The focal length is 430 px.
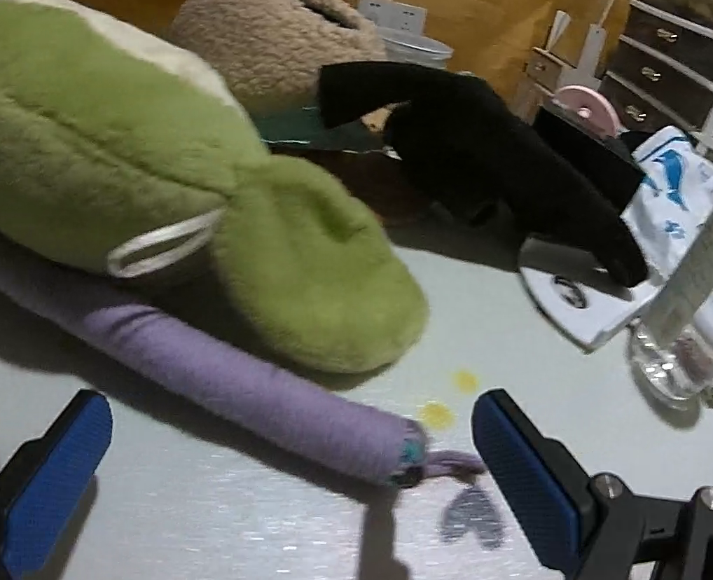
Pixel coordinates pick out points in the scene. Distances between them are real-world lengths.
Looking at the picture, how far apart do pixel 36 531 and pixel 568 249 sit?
33.2 centimetres

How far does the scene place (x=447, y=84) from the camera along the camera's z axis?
8.30 inches

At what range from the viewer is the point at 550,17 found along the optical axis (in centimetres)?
88.3

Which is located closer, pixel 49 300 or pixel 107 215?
pixel 107 215

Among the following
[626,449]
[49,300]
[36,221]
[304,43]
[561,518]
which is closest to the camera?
[561,518]

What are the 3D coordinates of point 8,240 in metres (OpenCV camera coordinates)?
(-0.137, -0.019, 0.129)

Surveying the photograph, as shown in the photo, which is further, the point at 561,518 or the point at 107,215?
the point at 107,215

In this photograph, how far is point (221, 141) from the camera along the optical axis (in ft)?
0.428

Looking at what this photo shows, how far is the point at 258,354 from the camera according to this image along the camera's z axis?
0.179 metres

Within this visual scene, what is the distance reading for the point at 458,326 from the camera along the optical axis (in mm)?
220

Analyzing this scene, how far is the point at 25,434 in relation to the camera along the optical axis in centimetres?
12.0

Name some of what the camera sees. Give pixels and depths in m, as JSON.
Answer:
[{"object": "white card", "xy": [572, 300], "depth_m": 0.257}, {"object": "grey table", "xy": [222, 562], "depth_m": 0.115}, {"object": "black cloth", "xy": [488, 156], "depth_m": 0.242}, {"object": "tan fuzzy slipper", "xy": [271, 33], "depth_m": 0.225}, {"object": "big green plush slipper", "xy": [145, 184], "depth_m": 0.110}, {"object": "purple roll", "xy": [236, 387], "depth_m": 0.134}]

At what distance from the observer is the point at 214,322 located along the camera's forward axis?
0.603ft

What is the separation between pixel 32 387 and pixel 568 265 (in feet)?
1.063

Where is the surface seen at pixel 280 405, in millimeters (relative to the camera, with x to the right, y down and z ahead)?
(-24, 38, 135)

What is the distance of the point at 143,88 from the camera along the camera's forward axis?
111 mm

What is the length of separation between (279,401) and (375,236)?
9.9 centimetres

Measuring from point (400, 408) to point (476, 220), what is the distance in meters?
0.145
